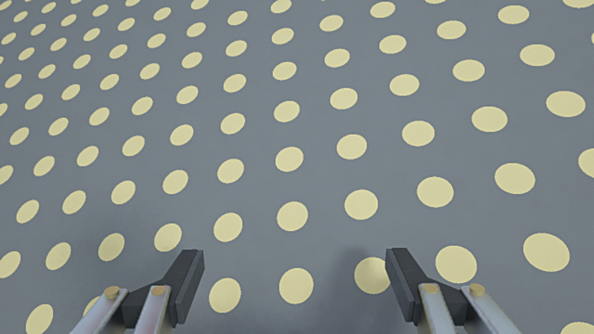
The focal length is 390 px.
> Less than 37cm from the camera: is that where point column 441, row 31 is? Return a boolean.
true
> So how far away from us is point column 342, row 95 in this picture? (in centimeters) Digits only.
24
> Please report how much more distance separates the camera from point column 42, row 29 than from point column 145, row 211. (in centimeters) Digits only.
16
> Depth of point column 270, row 284 from the viewer? (in centimeters) Digits only.
19
> Which would the camera see as farther away: point column 52, row 224 or point column 574, row 239?
point column 52, row 224
